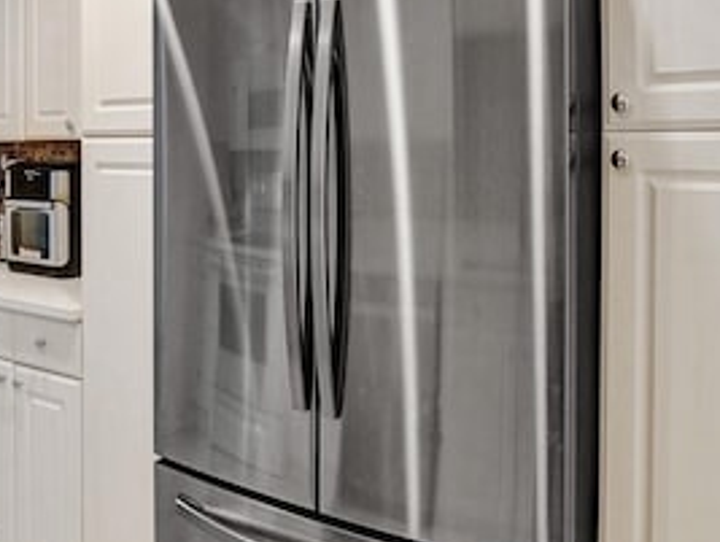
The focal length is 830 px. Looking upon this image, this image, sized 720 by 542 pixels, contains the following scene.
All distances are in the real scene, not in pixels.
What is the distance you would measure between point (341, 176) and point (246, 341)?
1.32 feet

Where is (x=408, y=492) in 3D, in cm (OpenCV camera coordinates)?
(7, 38, 159)

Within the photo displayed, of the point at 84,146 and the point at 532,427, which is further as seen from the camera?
the point at 84,146

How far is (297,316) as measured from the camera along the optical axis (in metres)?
1.63

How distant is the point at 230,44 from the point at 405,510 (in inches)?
37.2

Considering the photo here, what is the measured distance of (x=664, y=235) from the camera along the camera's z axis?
1.56 meters

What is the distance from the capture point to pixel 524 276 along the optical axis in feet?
4.78

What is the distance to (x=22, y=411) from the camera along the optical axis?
239 centimetres

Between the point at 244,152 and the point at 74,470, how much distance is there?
3.81 ft

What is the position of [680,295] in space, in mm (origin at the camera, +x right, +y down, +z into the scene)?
(515, 26, 1568)

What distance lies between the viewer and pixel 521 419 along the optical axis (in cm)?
149

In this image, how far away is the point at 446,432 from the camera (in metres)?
1.54

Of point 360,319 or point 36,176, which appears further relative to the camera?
point 36,176

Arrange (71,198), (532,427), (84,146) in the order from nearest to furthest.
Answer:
(532,427) < (84,146) < (71,198)

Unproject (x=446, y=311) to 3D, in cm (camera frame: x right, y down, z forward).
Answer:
(13, 6, 152)

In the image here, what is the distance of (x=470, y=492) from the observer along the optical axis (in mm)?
1544

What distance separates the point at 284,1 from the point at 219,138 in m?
0.32

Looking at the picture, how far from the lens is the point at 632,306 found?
1.60 metres

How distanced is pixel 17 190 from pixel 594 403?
203 centimetres

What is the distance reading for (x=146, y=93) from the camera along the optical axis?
6.70 feet

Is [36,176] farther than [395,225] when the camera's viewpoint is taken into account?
Yes

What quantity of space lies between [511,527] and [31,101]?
2069 mm

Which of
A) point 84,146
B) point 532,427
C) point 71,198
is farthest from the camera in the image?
point 71,198
